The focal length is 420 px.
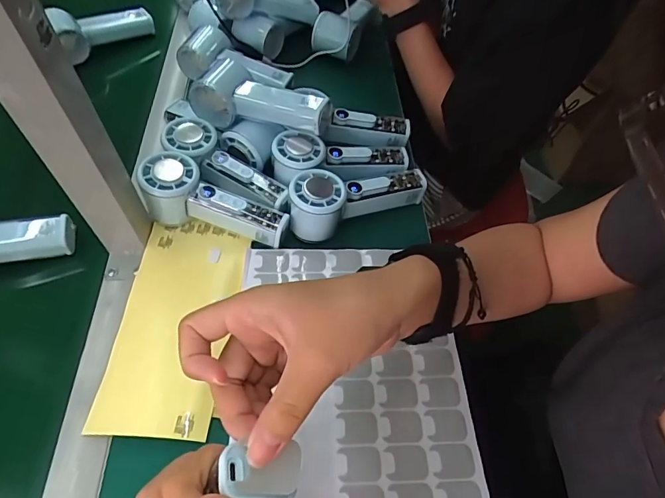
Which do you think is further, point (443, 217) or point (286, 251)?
point (443, 217)

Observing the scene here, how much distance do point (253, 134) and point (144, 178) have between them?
0.434 ft

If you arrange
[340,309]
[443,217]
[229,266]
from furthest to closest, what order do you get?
[443,217] → [229,266] → [340,309]

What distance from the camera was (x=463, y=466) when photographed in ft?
1.093

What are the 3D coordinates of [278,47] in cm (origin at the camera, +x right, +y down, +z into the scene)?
(-7.8, -29.2, 61.3)

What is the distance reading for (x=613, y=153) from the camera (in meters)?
1.038

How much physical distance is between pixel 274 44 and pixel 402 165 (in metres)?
0.281

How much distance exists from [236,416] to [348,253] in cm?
24.4

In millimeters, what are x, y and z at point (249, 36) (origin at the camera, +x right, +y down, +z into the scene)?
(-117, -300, 597)

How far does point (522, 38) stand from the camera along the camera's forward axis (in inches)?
20.97

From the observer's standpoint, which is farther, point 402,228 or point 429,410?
point 402,228

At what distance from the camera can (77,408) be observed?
35.9cm

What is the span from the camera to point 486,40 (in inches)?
19.95

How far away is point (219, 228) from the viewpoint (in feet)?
1.463

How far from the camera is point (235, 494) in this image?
198 mm

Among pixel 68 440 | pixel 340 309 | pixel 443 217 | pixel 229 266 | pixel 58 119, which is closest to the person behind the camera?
pixel 340 309

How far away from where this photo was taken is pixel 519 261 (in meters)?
0.347

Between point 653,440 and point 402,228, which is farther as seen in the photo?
point 402,228

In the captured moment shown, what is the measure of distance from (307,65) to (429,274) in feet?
1.646

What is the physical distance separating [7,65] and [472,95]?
0.540 m

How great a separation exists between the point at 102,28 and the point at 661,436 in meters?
0.760

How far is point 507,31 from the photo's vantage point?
1.674 feet

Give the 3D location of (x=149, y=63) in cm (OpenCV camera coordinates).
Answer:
(-29.7, -30.1, 68.9)
